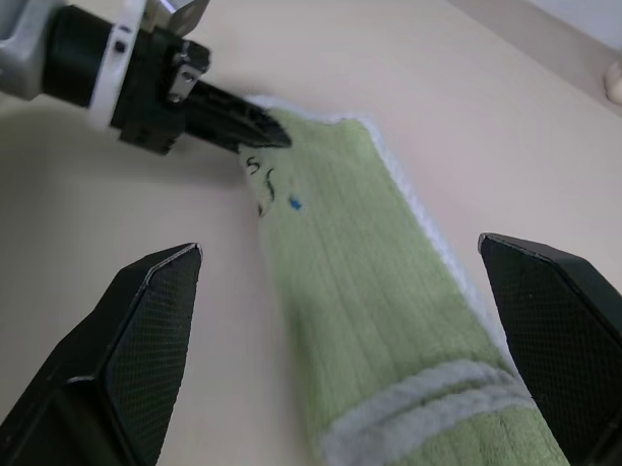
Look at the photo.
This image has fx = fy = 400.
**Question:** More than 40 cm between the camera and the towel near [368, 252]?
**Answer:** no

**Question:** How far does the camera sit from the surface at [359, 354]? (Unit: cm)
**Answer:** The depth is 17.7 cm.

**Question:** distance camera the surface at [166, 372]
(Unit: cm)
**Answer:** I'd say 7.6 cm.

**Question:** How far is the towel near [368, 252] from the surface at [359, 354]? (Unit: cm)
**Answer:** Roughly 6.1 cm.

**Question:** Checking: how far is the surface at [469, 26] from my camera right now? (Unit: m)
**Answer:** Its depth is about 0.524 m.

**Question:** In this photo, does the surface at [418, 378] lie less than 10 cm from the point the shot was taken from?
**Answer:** no

